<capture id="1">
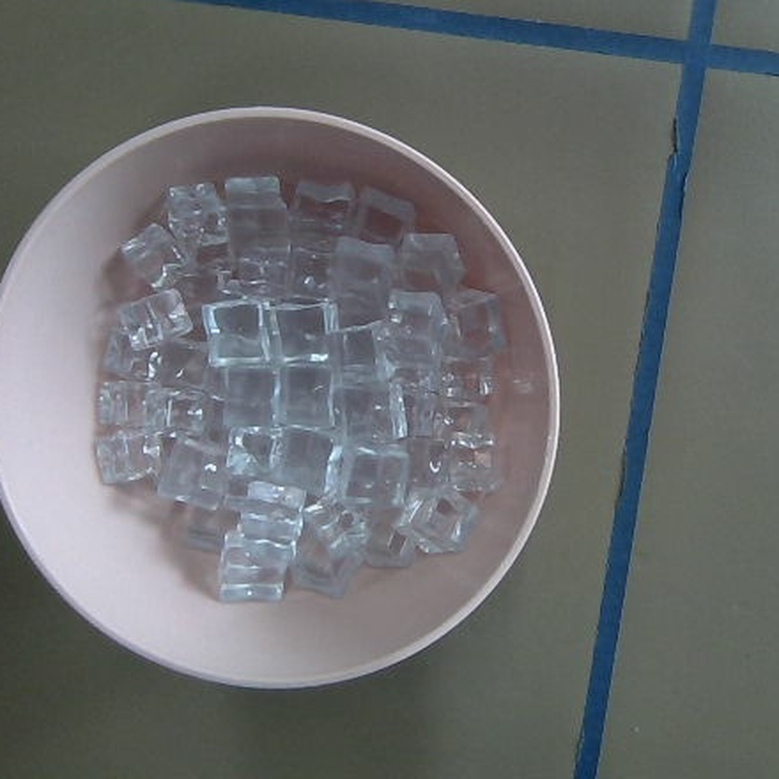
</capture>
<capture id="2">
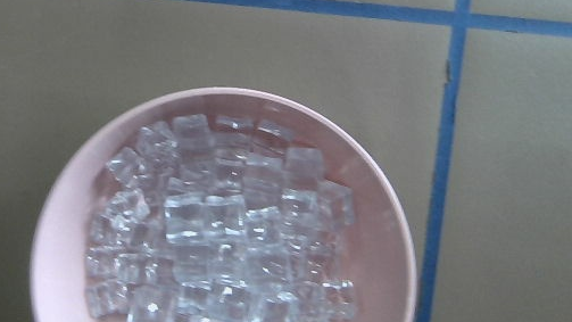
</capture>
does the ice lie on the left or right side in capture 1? left
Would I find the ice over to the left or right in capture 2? left
